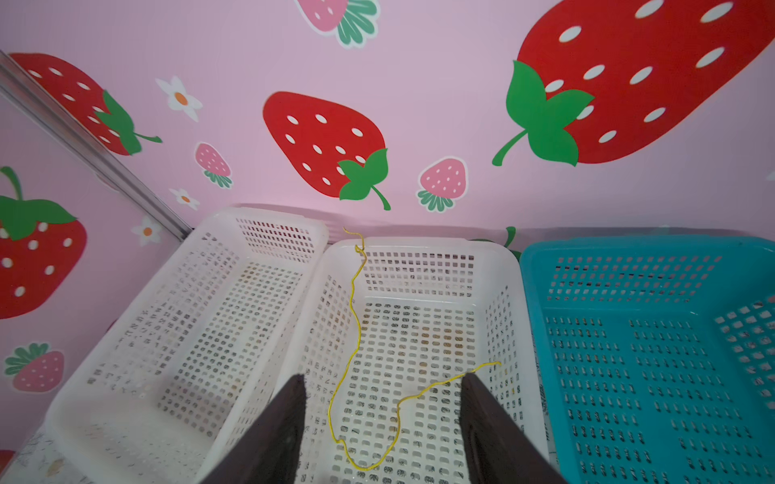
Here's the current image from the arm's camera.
| the teal basket @ <629, 243> z-depth (centimeters) | 31.6 |
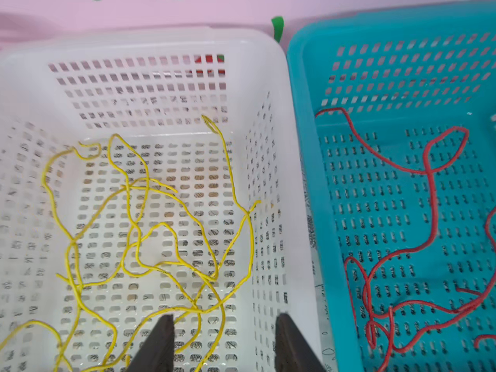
| the teal basket @ <441, 11> z-depth (centimeters) | 22.0 |
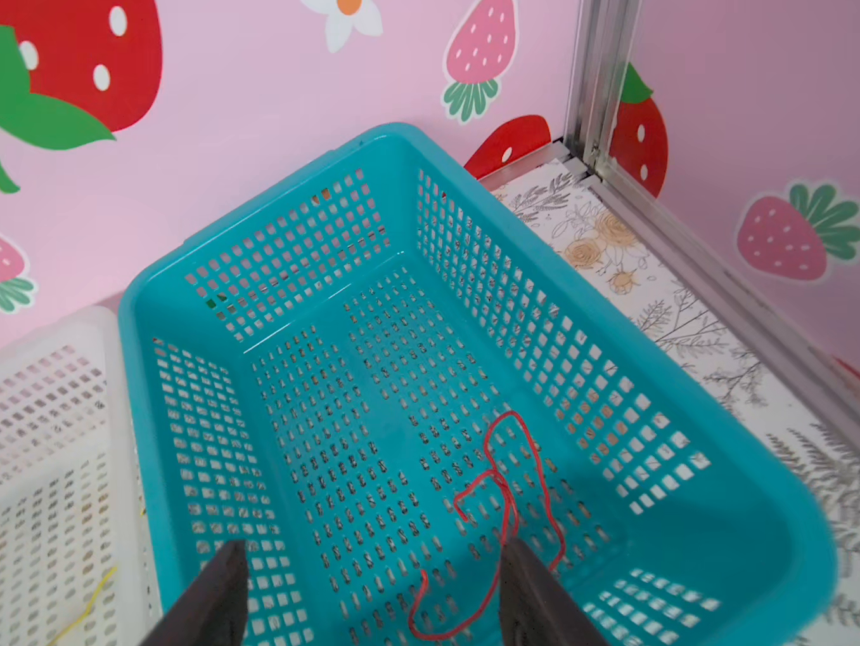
| the teal basket @ <300, 248> z-depth (centimeters) | 36.7 |
